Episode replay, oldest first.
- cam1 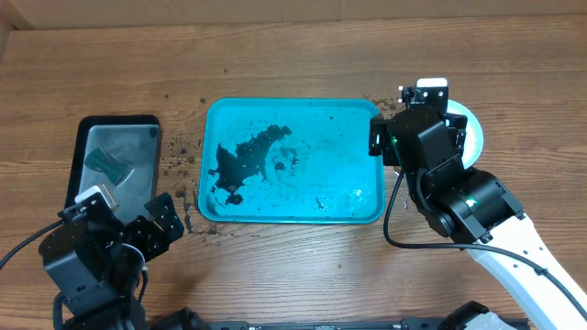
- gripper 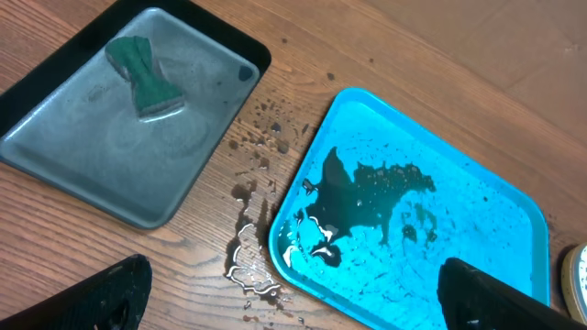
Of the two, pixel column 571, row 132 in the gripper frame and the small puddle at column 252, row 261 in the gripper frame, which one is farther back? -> pixel column 571, row 132 in the gripper frame
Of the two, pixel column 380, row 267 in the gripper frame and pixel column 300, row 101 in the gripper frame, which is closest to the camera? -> pixel column 380, row 267 in the gripper frame
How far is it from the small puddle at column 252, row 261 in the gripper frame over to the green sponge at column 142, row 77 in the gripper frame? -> 24.8 cm
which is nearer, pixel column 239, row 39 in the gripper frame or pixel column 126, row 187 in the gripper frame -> pixel column 126, row 187 in the gripper frame
